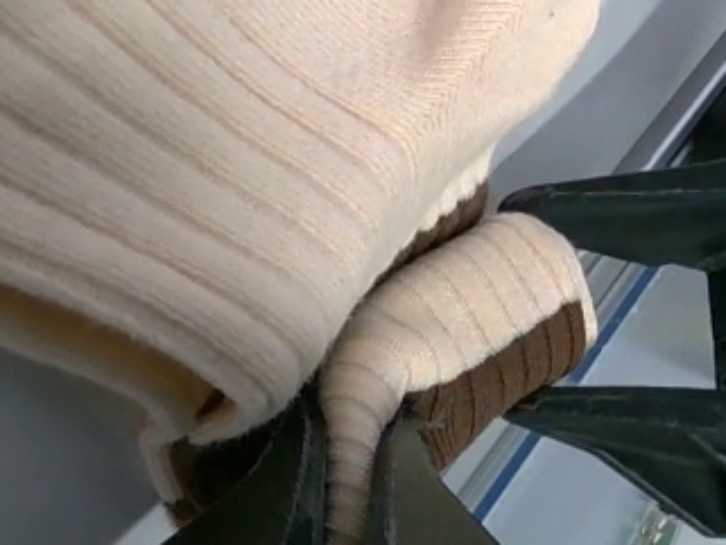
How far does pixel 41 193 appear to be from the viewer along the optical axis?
0.085 m

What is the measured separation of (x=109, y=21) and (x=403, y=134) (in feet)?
0.144

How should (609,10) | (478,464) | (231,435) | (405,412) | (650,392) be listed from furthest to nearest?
(478,464)
(609,10)
(650,392)
(405,412)
(231,435)

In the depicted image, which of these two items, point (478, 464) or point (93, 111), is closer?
point (93, 111)

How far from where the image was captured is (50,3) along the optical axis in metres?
0.080

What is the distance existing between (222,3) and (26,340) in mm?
41

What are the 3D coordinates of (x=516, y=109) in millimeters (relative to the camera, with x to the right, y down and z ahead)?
(24, -25, 137)

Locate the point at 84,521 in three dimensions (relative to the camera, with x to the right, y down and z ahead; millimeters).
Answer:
(-40, 36, 127)

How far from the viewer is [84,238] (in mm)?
89

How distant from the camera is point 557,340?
0.531 ft

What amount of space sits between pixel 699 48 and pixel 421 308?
7.21 inches

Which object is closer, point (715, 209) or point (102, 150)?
point (102, 150)

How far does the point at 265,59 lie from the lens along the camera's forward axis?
10.3 centimetres

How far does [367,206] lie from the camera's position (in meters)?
0.117

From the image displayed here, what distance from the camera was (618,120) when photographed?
24.4 centimetres

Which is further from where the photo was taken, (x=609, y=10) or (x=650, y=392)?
(x=609, y=10)

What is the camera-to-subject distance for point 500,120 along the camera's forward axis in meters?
0.135

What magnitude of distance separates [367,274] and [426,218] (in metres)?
0.023

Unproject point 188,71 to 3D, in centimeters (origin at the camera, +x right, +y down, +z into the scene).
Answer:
(-1.8, -2.1, 9.5)

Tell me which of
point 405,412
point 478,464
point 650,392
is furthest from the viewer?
point 478,464

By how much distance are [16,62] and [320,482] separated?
5.7 centimetres

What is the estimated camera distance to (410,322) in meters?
0.145
